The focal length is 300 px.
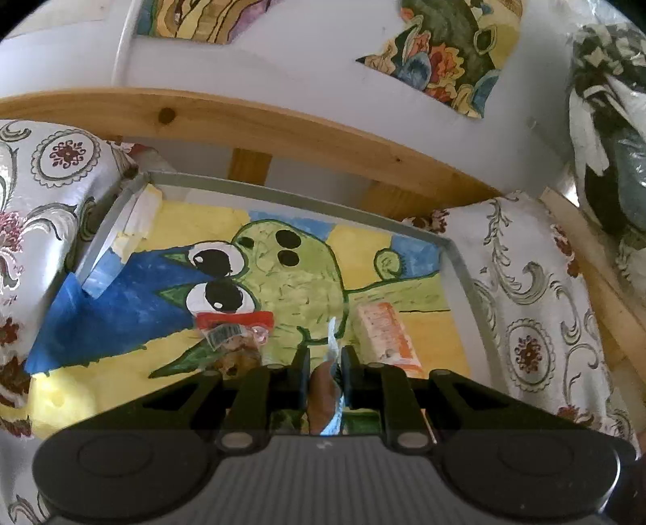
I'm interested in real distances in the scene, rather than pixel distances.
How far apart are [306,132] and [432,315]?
0.790ft

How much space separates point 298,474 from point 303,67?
399 millimetres

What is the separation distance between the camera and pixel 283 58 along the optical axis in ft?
0.958

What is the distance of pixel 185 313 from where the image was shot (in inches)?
8.12

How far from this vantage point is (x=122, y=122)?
0.231 meters

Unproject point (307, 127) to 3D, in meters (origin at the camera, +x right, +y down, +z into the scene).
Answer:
(-0.021, -0.171, 0.303)

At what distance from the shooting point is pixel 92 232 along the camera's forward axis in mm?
192

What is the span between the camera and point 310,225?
0.299 metres

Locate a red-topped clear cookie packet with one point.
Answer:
(234, 335)

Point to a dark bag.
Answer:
(614, 141)

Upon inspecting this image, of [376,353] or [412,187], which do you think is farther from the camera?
[412,187]

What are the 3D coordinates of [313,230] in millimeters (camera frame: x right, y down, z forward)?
(-12, -50, 298)

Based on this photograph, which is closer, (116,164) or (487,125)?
(116,164)

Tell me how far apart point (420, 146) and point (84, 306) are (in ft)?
1.533

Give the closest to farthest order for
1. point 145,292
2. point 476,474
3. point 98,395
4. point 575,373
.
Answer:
point 476,474 < point 98,395 < point 145,292 < point 575,373

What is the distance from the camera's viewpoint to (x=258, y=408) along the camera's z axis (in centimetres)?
7.3

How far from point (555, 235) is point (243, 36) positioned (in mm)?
467

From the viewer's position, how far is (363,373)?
4.16 inches

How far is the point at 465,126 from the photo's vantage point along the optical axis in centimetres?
40.7
